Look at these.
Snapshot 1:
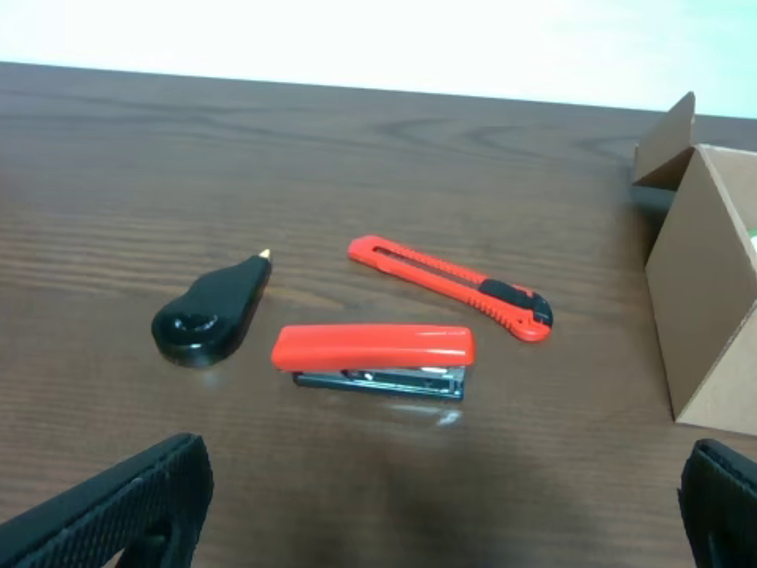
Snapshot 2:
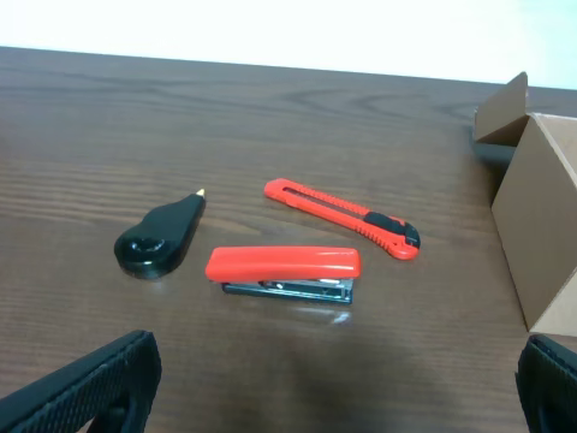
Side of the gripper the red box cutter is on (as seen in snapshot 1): right
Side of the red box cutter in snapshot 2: right.
